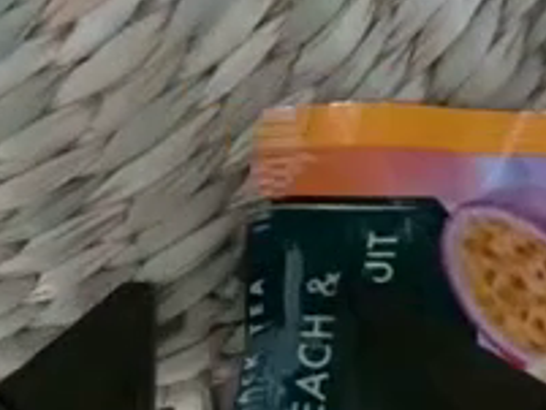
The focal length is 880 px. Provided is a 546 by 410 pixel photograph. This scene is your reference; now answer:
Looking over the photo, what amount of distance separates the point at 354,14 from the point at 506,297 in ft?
0.126

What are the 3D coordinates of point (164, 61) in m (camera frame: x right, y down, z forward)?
(-0.013, -0.016, 0.099)

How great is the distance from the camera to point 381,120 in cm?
10.5

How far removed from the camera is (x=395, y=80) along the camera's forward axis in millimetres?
105

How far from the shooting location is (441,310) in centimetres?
10.9

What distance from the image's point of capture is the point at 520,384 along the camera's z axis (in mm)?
80

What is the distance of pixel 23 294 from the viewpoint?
10.6 centimetres

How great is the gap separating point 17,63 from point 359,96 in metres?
0.040

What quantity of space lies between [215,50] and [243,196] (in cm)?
1.8

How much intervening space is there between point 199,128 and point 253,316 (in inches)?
0.96

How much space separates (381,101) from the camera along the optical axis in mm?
105

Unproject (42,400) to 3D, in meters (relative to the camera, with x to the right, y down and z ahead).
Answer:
(-0.019, 0.016, 0.072)

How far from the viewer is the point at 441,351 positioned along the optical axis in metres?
0.086

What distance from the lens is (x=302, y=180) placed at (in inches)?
4.17

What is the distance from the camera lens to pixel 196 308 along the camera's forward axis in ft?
0.364

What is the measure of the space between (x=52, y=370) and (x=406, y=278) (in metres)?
0.046

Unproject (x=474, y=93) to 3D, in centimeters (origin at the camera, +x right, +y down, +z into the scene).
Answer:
(2.4, -1.3, 10.8)

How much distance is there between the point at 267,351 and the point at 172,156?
0.089 feet
